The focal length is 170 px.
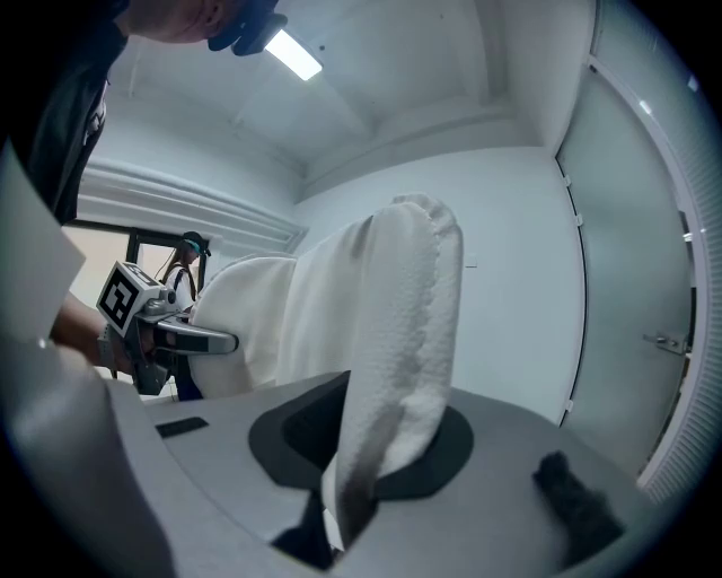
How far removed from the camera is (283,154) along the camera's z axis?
7.241 ft

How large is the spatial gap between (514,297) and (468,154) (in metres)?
1.426

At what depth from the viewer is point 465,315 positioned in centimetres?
126.3

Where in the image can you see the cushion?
[395, 338]

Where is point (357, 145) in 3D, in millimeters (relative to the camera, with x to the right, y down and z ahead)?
(-97, -2160, 2129)

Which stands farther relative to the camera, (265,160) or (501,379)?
(265,160)

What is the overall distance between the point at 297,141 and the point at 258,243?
1.693 m

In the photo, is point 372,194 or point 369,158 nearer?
point 372,194

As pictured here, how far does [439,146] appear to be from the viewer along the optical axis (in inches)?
61.87

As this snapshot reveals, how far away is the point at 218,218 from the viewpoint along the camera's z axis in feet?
5.256

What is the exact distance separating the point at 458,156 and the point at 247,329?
209.4 centimetres

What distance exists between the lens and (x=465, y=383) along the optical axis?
1197mm

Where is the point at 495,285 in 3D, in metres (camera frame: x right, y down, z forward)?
(1.051, -0.024, 1.155)

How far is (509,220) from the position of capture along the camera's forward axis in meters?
1.105

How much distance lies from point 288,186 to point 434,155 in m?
2.212

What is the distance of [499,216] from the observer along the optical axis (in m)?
1.149

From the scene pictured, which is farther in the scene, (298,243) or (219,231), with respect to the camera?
(298,243)

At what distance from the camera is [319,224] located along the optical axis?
220.0cm
